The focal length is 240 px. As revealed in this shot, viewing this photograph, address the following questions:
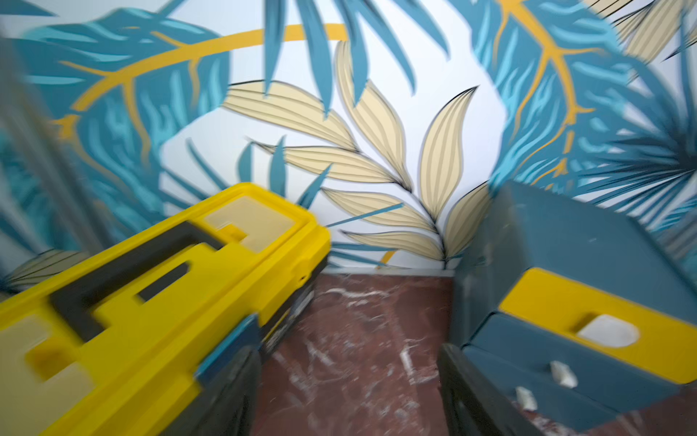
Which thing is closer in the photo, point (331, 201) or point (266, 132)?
point (266, 132)

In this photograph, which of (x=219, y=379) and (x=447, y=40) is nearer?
(x=219, y=379)

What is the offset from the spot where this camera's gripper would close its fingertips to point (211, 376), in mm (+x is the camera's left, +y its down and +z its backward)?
(118, 78, -115)

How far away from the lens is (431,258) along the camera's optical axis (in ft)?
1.791

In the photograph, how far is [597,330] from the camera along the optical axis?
250 mm

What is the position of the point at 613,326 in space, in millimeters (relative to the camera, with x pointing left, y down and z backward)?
(-264, 102, -242)

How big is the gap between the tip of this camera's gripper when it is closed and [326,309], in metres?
0.354

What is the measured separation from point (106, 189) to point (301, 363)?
0.393 meters

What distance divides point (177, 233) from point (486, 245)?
17.19 inches

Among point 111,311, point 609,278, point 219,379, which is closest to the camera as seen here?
point 219,379

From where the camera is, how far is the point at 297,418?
31.2cm

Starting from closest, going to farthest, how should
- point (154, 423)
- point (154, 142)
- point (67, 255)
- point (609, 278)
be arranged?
point (154, 423), point (609, 278), point (154, 142), point (67, 255)

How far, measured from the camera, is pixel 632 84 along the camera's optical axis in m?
0.377

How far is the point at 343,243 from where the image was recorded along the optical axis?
1.622ft

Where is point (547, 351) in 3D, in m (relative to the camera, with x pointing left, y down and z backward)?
(-0.234, 0.147, -0.284)

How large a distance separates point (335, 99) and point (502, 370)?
420mm

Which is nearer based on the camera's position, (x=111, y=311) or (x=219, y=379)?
(x=219, y=379)

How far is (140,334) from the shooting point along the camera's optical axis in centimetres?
19.4

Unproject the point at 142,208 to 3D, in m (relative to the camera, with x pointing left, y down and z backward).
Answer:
(0.342, -0.013, -0.405)

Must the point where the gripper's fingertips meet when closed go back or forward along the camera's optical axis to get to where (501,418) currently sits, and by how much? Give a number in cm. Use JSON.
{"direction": "back", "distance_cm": 3.5}

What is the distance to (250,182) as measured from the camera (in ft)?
1.213

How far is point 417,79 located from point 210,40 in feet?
0.878

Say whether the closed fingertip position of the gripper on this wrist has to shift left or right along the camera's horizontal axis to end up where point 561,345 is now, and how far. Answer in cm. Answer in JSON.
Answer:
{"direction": "right", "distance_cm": 23.9}

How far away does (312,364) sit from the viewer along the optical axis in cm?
36.1

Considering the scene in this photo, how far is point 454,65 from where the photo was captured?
0.336 metres

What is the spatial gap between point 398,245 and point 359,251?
0.082 meters

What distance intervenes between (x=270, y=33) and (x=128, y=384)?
1.130 ft
